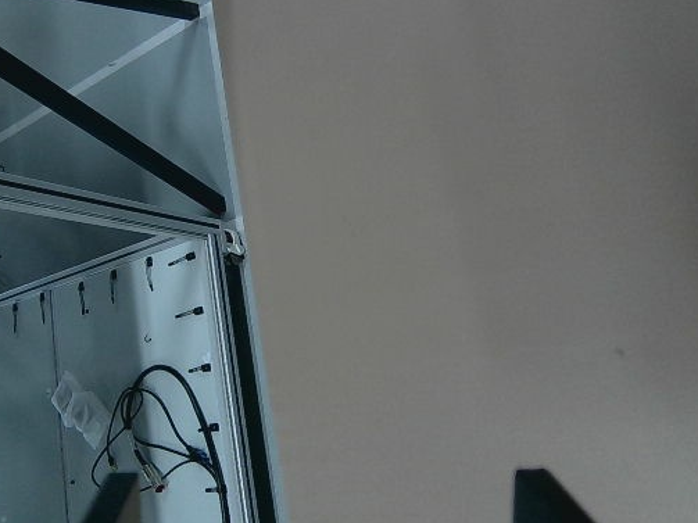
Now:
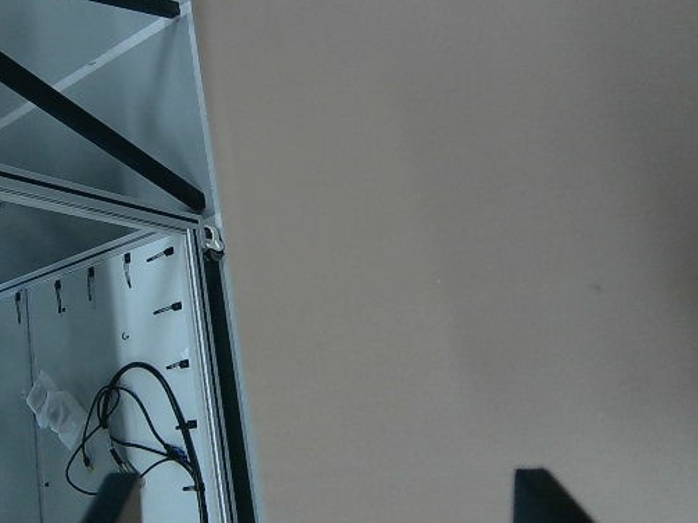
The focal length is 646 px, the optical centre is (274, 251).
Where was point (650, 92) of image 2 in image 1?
[678, 155]
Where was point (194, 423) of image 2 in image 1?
[216, 427]
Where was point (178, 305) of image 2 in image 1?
[199, 310]
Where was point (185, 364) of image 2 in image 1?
[206, 368]
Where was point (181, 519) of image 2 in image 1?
[203, 520]
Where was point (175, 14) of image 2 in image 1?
[195, 16]
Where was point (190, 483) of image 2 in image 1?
[213, 485]
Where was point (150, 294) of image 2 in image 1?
[172, 298]
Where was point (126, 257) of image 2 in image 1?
[149, 261]
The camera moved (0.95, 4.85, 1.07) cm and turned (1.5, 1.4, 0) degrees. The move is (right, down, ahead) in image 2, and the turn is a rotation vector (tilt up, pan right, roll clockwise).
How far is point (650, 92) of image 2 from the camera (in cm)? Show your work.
In image 1: (678, 155)
Lens distortion: small
Corrected for the turn = (678, 155) rotated by (-1.5, -1.4, 0) degrees = (655, 174)
Disparity in y = 174 - 92 = 82 px
Pixels from centre = 174 - 251 = -77 px
Depth = (focal length × move down - pixels from centre × move ahead) / disparity = (646 × 4.85 - (-77) × 1.07) / 82 = (3133.1 - (-82.39)) / 82 = 3215.49 / 82 = 39.2 cm
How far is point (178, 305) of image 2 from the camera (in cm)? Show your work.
In image 1: (199, 310)
Lens distortion: small
Corrected for the turn = (199, 310) rotated by (-1.5, -1.4, 0) degrees = (183, 327)
Disparity in y = 327 - 305 = 22 px
Pixels from centre = 327 - 251 = 76 px
Depth = (focal length × move down - pixels from centre × move ahead) / disparity = (646 × 4.85 - 76 × 1.07) / 22 = (3133.1 - 81.32) / 22 = 3051.78 / 22 = 138.7 cm
